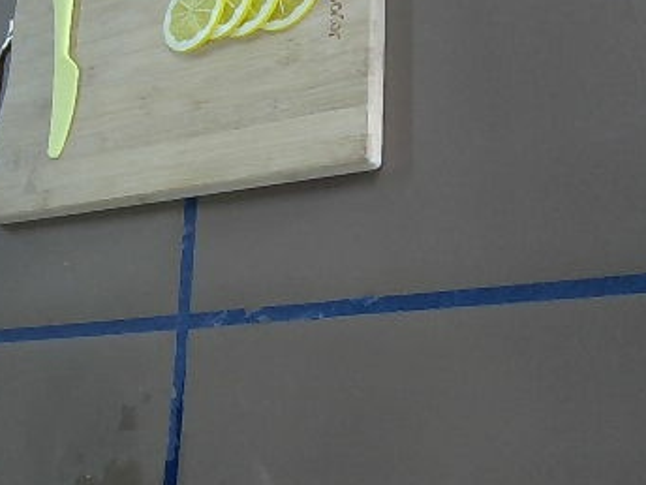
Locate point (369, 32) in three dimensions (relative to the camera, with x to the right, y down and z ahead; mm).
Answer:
(28, -128, 525)

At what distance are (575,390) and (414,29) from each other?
23.7 cm

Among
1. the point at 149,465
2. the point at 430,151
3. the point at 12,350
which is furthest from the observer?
the point at 12,350

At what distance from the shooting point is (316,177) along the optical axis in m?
0.531

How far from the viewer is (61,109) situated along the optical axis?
0.641 meters

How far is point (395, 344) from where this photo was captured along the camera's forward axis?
48.5 cm

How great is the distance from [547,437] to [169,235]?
0.281m

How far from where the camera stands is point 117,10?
643 millimetres

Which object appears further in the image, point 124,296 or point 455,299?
point 124,296

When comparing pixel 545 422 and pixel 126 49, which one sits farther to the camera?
pixel 126 49

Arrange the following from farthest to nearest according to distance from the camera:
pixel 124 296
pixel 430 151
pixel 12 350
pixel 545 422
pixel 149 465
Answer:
pixel 12 350
pixel 124 296
pixel 149 465
pixel 430 151
pixel 545 422

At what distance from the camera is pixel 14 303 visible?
2.111ft

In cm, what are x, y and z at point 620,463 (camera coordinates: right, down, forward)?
(14.0, 10.4, 41.4)

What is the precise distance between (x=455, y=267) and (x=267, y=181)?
13.6 centimetres

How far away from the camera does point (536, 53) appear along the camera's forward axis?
48.4 cm

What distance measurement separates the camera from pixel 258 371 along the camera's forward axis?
1.722 feet

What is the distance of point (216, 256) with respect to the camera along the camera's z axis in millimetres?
561

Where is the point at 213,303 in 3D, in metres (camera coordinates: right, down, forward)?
(-0.069, 0.038, 0.554)

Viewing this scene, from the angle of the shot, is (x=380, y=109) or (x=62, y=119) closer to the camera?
(x=380, y=109)

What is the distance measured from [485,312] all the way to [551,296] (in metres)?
0.036

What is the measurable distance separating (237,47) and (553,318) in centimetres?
27.5

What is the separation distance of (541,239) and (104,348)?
0.990 ft

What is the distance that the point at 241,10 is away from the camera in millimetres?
565
